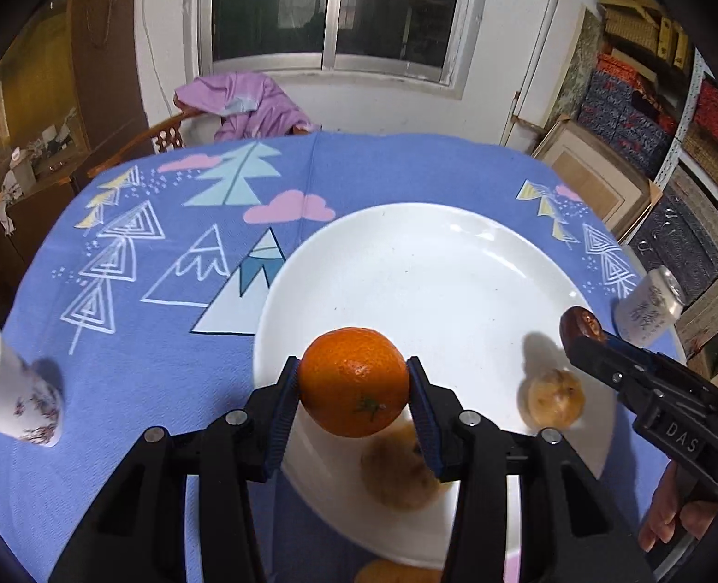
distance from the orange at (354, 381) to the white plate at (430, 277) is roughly 142 millimeters
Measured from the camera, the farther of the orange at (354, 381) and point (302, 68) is point (302, 68).
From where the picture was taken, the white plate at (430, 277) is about 219 millimeters away.
